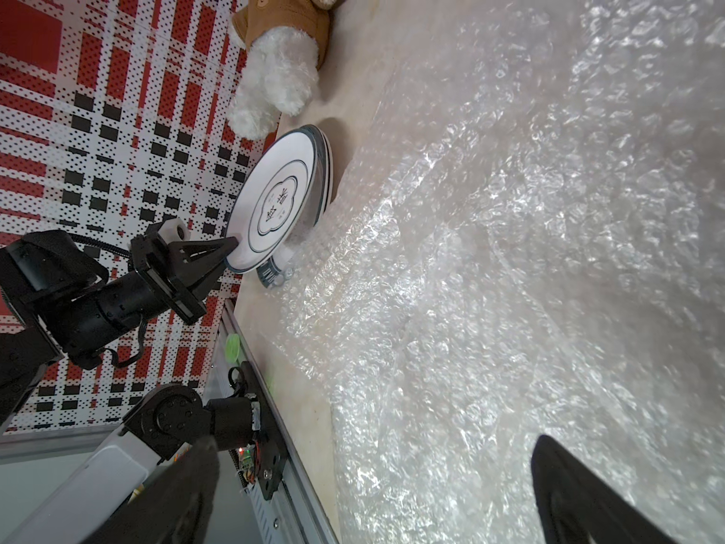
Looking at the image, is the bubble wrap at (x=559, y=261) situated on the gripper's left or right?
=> right
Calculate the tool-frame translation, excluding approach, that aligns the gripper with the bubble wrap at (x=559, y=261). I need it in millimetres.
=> 97 right; 24 up
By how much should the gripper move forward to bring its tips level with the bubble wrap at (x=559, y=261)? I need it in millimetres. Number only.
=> 86
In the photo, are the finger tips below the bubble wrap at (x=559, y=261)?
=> yes
